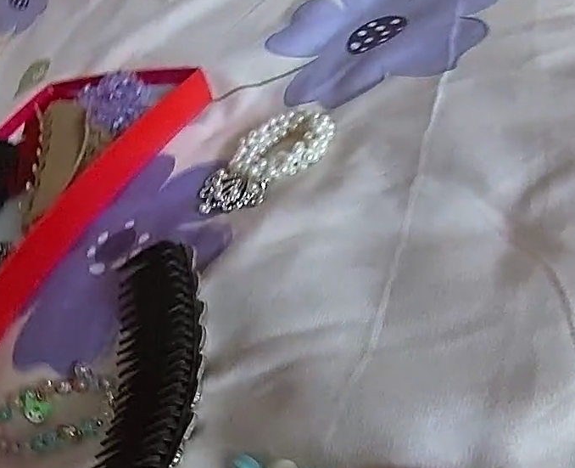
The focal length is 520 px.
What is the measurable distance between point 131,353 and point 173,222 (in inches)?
3.63

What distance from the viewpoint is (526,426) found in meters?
0.13

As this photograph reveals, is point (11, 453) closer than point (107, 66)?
Yes

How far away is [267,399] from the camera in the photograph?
0.17m

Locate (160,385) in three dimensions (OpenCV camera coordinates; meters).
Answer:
(-0.048, 0.054, 0.186)

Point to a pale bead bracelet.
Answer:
(50,414)

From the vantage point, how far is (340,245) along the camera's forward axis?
0.704ft

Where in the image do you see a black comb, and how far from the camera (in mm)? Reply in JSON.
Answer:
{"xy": [152, 388], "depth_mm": 188}

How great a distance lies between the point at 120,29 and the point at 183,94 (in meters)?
0.21

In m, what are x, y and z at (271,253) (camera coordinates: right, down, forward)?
(-0.007, 0.008, 0.223)

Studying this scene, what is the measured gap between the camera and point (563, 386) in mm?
134

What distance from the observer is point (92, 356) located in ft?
0.76

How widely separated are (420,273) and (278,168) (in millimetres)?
116

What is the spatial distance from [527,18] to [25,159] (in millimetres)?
368

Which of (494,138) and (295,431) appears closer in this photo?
(295,431)

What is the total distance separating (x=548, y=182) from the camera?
20.3 cm

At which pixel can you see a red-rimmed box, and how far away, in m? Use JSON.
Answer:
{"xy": [51, 243], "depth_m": 0.281}

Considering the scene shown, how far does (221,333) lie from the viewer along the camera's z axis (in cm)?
20.0

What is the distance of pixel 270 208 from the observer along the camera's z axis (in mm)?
253

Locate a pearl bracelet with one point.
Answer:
(287,142)

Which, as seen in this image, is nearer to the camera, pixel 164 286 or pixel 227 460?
pixel 227 460
